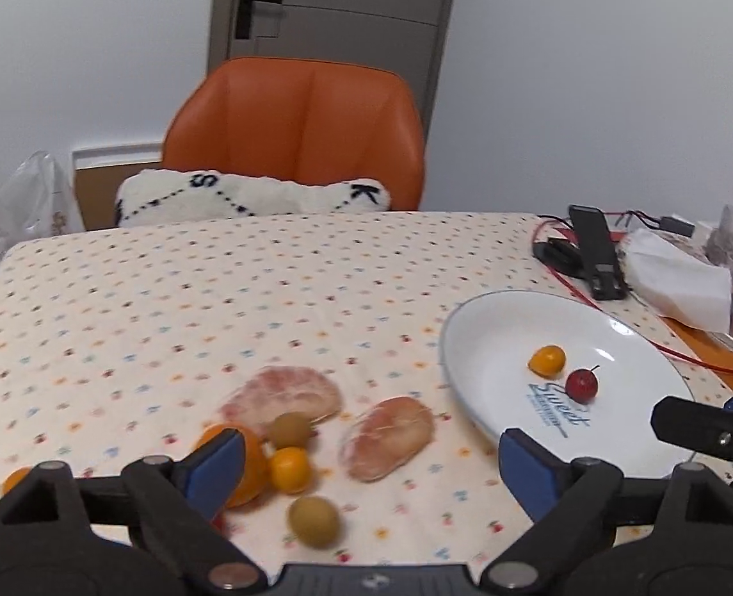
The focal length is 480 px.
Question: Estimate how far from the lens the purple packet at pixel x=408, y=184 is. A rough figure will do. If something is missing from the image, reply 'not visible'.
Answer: not visible

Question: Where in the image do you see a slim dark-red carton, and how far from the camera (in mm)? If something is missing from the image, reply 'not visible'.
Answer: not visible

Question: Guess how far the counter at pixel x=135, y=343 is from the lens. A rough figure will do. If something is missing from the image, reply 'not visible'.
Answer: 328 mm

Question: Work out which of the surface at x=72, y=539 and the surface at x=135, y=157 is closer to the camera.
Answer: The surface at x=72, y=539

